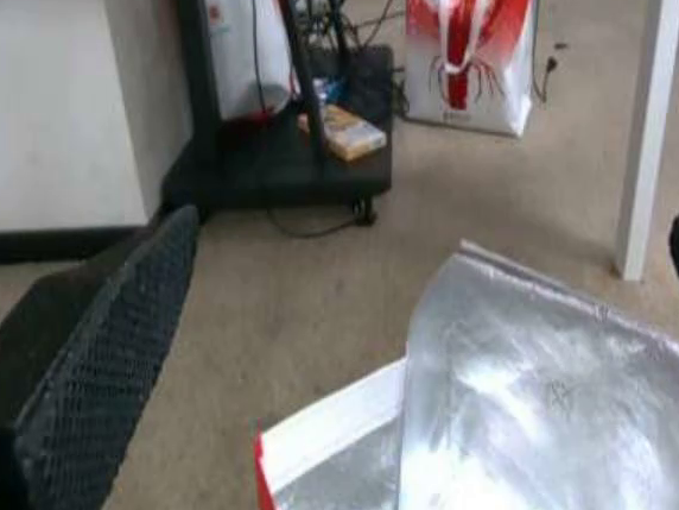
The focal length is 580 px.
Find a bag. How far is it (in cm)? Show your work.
Location: (470, 0)
Edges: (406, 35), (531, 39)
Size in the image = sqrt((531 - 406)^2 + (39 - 35)^2) = 125 px
True size: about 28.0 cm
Distance = focal length * true size / size in the image = 580 * 28.0 / 125 = 129.9 cm
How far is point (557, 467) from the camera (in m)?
0.381
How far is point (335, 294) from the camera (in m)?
0.901
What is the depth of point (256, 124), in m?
1.199
